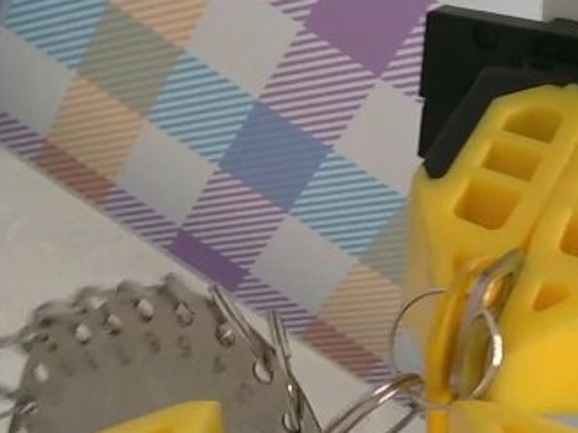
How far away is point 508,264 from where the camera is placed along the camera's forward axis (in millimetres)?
111

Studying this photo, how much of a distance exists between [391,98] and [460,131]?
0.526 metres

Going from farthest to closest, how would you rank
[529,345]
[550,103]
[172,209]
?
[172,209] → [550,103] → [529,345]

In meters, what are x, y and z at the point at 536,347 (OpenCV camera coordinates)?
(0.038, 0.020, 0.106)

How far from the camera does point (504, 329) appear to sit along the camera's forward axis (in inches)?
4.23

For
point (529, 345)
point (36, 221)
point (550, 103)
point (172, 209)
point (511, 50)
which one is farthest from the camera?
point (172, 209)

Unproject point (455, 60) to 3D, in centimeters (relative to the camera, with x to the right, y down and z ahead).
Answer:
(4.2, -3.9, 17.0)

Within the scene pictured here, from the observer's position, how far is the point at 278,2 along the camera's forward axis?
2.095ft

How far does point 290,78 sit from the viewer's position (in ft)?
2.191

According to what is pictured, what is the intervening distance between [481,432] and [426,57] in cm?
11.5

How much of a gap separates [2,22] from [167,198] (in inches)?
9.72

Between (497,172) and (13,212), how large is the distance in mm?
579

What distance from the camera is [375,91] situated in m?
0.652

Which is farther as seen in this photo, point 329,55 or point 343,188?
point 343,188

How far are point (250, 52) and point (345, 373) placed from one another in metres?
0.331

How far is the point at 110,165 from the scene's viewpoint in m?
0.761

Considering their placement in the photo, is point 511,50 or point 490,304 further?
point 511,50

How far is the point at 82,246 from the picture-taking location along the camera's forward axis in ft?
2.128

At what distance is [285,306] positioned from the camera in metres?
0.781

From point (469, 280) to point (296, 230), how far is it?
2.056ft

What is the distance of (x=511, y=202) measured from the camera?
0.410ft

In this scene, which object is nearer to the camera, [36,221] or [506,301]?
[506,301]

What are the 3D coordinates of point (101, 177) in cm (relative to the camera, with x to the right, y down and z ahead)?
(-20.4, -4.3, 77.1)
